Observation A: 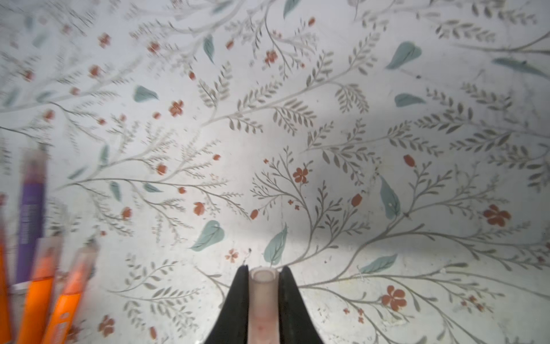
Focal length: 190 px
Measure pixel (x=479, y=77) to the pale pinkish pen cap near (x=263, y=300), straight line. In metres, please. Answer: 0.220m
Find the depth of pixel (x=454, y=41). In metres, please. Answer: 0.160m
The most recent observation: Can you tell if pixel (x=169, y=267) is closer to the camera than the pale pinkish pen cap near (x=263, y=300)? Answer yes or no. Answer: no
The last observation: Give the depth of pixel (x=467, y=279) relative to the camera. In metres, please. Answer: 0.132m
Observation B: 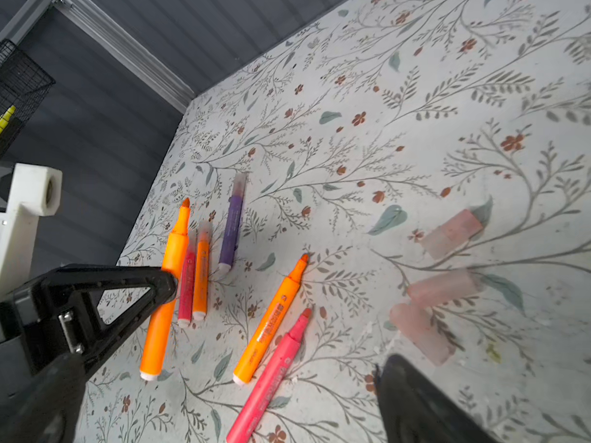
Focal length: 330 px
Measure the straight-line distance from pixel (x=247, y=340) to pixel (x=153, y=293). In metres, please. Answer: 0.133m
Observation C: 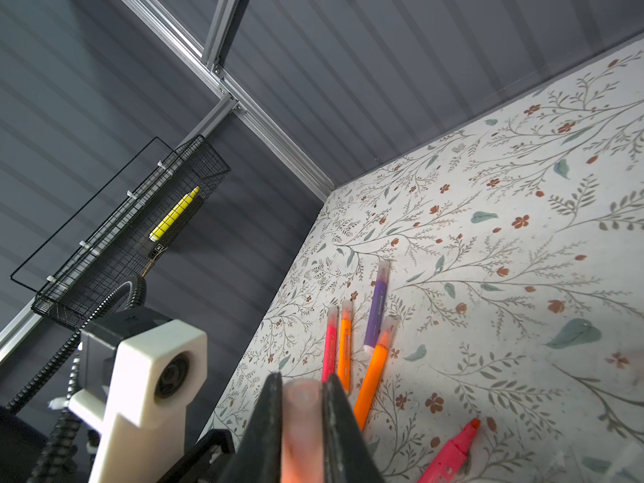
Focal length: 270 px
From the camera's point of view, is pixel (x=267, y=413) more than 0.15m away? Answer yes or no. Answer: no
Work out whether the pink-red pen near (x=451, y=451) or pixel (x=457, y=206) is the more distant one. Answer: pixel (x=457, y=206)
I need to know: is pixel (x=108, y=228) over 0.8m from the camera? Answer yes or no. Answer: no
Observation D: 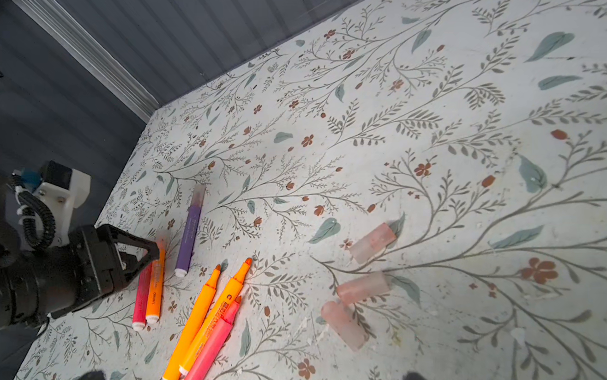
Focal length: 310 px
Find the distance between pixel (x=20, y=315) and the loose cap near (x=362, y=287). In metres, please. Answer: 0.276m
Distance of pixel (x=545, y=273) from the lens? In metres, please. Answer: 0.205m
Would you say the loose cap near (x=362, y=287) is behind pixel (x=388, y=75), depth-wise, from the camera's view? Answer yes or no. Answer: no
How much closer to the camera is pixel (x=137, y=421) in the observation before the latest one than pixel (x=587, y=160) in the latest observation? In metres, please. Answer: 0.130m
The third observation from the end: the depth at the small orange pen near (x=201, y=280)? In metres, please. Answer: 0.392m
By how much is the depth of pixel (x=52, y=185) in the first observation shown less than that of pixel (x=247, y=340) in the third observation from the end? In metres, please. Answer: 0.111m
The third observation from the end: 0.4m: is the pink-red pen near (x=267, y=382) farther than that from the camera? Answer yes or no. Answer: no
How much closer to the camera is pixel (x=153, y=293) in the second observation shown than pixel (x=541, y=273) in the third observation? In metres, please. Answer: 0.044m
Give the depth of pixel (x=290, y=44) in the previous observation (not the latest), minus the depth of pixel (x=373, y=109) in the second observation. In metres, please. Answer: 0.208m
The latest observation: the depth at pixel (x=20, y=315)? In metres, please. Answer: 0.214m
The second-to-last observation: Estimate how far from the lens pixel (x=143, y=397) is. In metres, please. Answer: 0.100m
